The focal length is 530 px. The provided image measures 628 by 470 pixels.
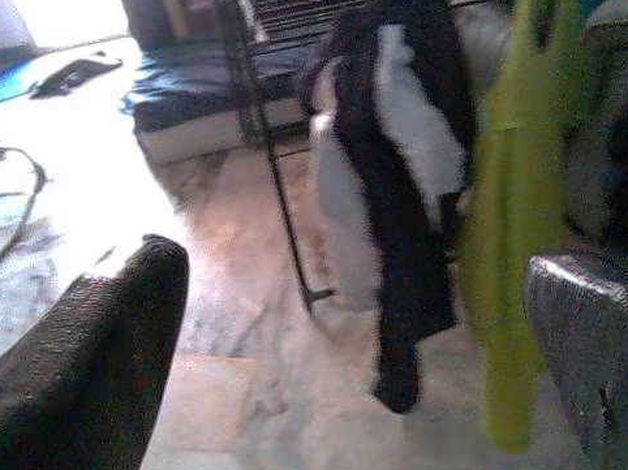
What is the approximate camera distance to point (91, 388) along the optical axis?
0.207 ft

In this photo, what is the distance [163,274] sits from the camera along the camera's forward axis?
86mm

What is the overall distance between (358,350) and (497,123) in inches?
27.69

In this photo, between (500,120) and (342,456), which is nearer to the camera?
(500,120)

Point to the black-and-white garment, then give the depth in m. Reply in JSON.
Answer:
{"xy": [404, 158], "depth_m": 0.391}

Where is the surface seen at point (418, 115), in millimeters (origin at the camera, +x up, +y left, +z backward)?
(96, -84, -423)

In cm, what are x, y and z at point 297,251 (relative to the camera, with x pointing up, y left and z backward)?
(-3.4, 3.3, -108.8)

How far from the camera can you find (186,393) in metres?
1.008

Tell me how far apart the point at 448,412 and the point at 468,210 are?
567 millimetres

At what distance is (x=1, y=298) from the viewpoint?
128.8 cm

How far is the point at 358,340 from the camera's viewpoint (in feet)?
3.459

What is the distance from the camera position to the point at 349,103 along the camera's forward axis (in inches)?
15.49

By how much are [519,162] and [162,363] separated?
0.385 meters

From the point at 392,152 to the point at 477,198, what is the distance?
0.100 m

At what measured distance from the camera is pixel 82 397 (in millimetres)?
61

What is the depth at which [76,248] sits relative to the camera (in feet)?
4.627

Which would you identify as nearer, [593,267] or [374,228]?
[593,267]

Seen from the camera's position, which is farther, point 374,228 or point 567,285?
point 374,228
